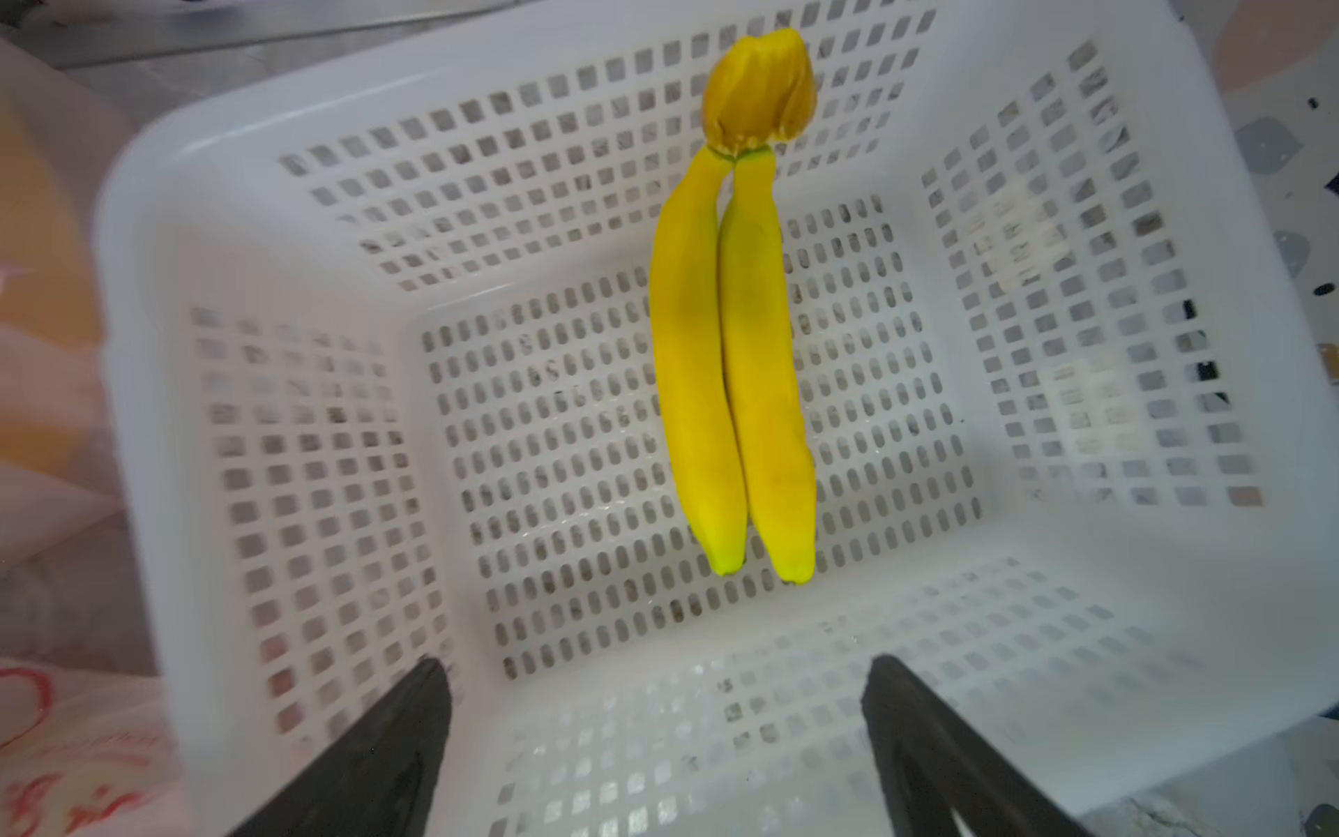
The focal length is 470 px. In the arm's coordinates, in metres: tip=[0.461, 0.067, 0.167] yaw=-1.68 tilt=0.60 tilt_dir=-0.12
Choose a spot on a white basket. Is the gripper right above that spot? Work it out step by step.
White basket: pixel (183, 183)
Going straight down, the gripper lands at: (659, 565)
Gap right in the image ≈ -0.152 m
Gap up in the image ≈ 0.124 m
Image right, in the arm's axes = (cos(yaw), sin(yaw)) = (cos(-1.68), sin(-1.68)) = (-0.109, -0.994)
Image up, in the arm's axes = (-sin(yaw), cos(yaw)) = (0.994, -0.109)
Move = gap right × image right + gap up × image up = -0.152 × (-0.109, -0.994) + 0.124 × (0.994, -0.109) = (0.140, 0.138) m
New position = tip + move = (0.461, 0.067) + (0.140, 0.138) = (0.601, 0.205) m
Distance to move = √(0.140² + 0.138²) = 0.197 m
Lined up (within 0.02 m)? 0.197 ≥ 0.02, so no
